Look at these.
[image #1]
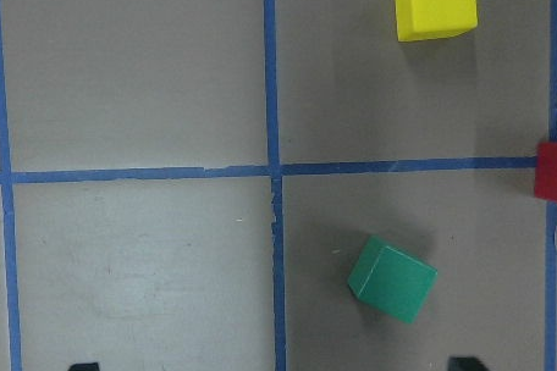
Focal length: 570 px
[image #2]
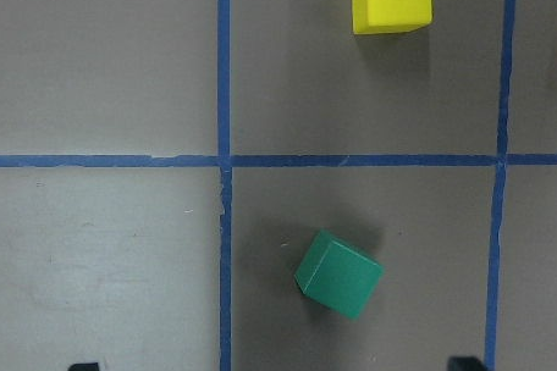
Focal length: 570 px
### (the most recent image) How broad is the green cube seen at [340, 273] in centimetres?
approximately 6.3cm

